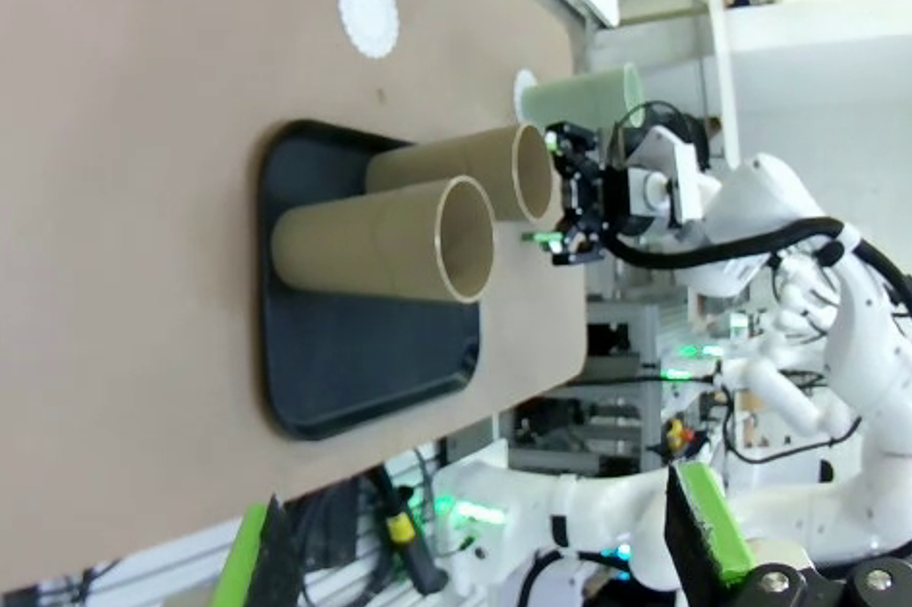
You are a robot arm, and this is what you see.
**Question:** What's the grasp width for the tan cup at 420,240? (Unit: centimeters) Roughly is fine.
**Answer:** 7 centimeters

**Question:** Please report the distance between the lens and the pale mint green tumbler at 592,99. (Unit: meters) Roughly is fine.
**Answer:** 0.91 meters

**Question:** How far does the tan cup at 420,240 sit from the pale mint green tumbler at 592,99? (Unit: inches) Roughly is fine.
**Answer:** 21 inches

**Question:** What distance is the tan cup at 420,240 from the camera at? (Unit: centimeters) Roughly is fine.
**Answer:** 45 centimeters

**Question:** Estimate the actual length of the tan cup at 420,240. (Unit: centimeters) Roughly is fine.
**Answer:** 17 centimeters

